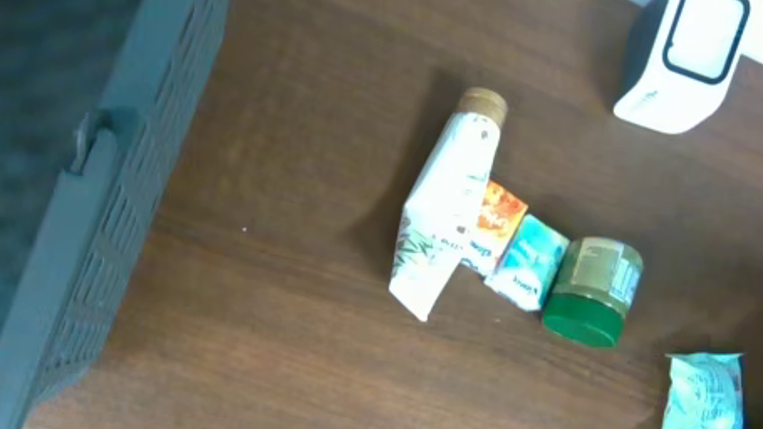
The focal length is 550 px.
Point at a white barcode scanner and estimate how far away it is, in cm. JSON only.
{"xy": [688, 29], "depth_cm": 50.7}
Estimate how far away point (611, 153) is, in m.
0.56
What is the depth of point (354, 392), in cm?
47.3
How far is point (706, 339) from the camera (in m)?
0.56
